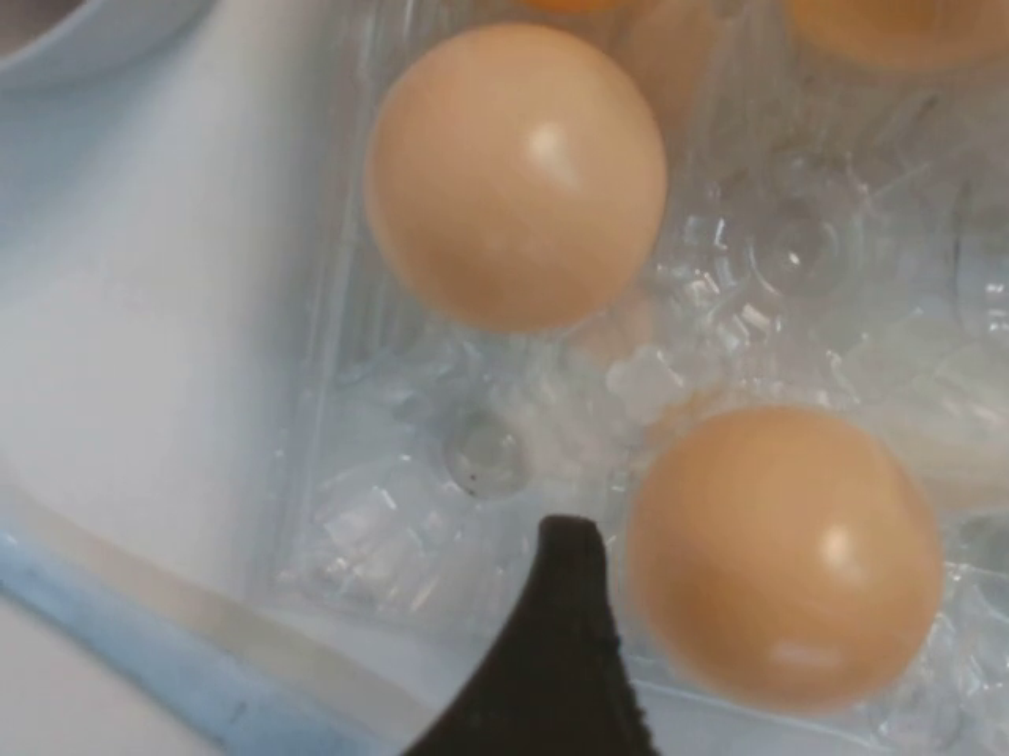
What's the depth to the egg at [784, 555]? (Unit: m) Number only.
0.130
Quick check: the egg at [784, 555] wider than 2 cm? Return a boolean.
True
